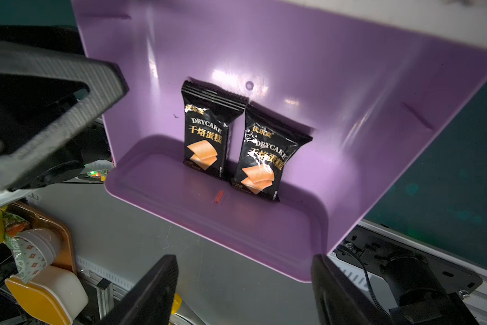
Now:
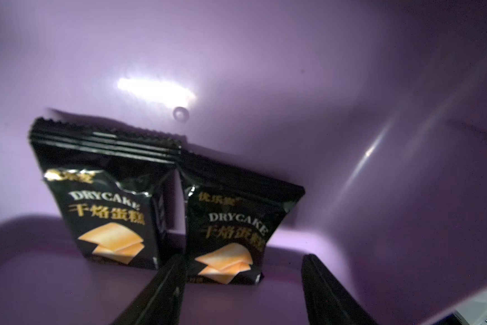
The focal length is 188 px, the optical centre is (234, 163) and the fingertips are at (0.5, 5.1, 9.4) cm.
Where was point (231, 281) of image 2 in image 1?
[258, 193]
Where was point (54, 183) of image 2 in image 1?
[187, 112]
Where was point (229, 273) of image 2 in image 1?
[258, 187]
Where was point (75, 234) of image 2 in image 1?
[186, 144]
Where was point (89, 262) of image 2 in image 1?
[185, 166]
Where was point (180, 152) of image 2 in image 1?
[246, 105]
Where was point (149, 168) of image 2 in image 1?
[230, 111]
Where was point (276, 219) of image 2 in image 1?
[292, 150]
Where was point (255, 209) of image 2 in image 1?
[282, 142]
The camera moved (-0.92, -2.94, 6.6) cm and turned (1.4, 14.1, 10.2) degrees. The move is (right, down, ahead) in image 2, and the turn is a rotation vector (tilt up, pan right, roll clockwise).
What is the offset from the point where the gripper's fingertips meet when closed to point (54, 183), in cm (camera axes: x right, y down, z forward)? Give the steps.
Match in image 1: (187, 112)
Lens distortion: small
Corrected for the turn = (187, 112) rotated by (-1.4, -14.1, -10.2) degrees = (125, 126)
Shift in x = 125 - 54 = 71 px
Pixels from centre = 125 - 234 = -109 px
Depth = (focal length * move right - pixels from centre * move ahead) / shift = (188 * (-0.92) - (-109) * 6.6) / 71 = (-172.96 - (-719.4)) / 71 = 546.44 / 71 = 7.7 cm
Right of the camera = (x - centre x) * depth / focal length = (54 - 234) * 7.7 / 188 = -7.4 cm
Down from the camera = (y - centre y) * depth / focal length = (183 - 163) * 7.7 / 188 = 0.8 cm
Offset = (right, down, depth) - fingertips = (-7.4, 0.8, 7.7) - (0.5, 5.1, 9.4) = (-7.9, -4.3, -1.7) cm
If I closed now, would that point be between the fingertips? no
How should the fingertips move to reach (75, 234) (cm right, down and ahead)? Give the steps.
Match in image 1: (186, 144)
Lens distortion: small, but non-square pixels can throw off triangulation
Estimated depth: about 9.5 cm
Right of the camera: about -8.1 cm
Down from the camera: about 3.3 cm
Offset = (right, down, depth) - fingertips = (-8.1, 3.3, 9.5) - (0.5, 5.1, 9.4) = (-8.6, -1.8, 0.1) cm
If I closed now, would that point be between the fingertips? no
